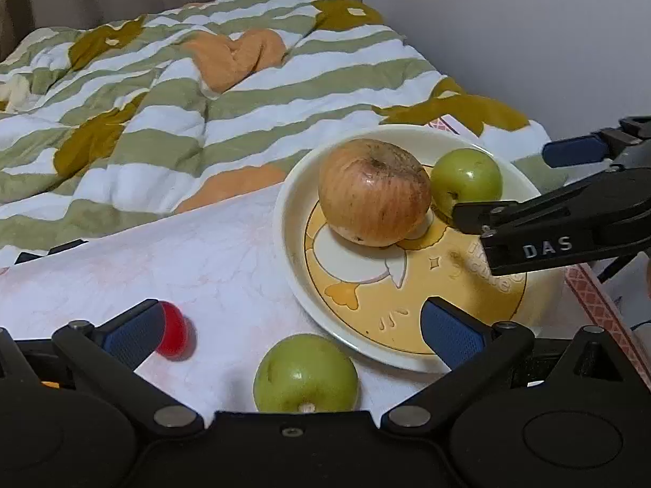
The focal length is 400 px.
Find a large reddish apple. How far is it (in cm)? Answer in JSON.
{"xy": [374, 192], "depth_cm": 22.6}
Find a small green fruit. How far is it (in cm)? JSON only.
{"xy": [465, 176], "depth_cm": 25.3}
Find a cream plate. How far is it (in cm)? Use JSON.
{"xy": [294, 267], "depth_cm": 23.6}
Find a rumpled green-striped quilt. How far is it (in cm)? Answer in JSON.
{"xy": [133, 117], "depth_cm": 64.1}
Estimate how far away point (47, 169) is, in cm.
59.9
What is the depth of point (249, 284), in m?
0.261
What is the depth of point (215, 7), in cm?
104.1
